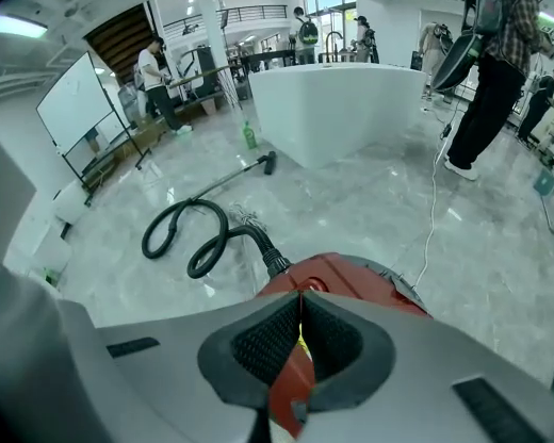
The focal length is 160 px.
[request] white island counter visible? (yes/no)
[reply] Yes
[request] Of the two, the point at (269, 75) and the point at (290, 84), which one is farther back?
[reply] The point at (269, 75)
